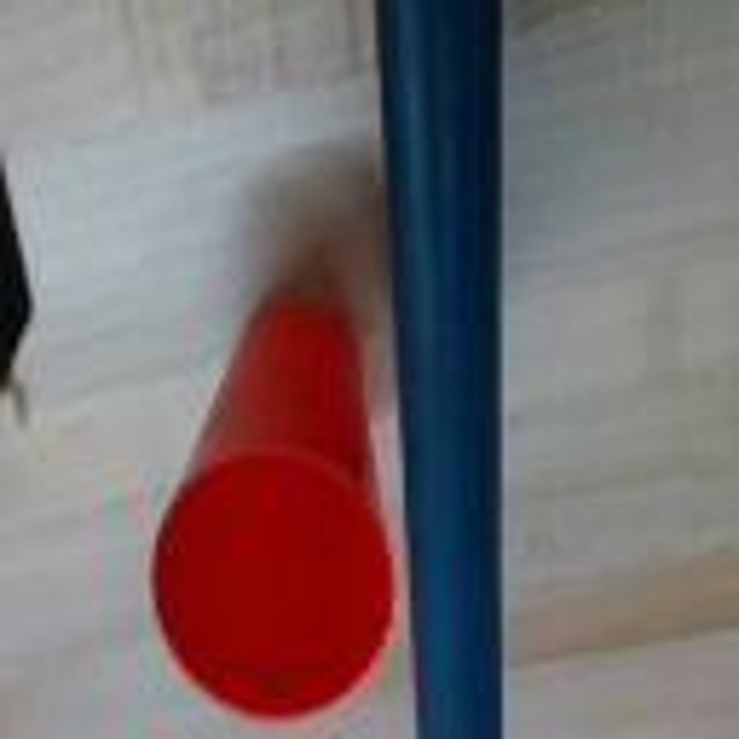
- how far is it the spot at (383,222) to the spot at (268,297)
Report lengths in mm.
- Straight line: 49 millimetres.
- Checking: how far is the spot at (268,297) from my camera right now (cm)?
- Estimated at 27 centimetres.
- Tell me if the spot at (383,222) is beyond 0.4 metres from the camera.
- no
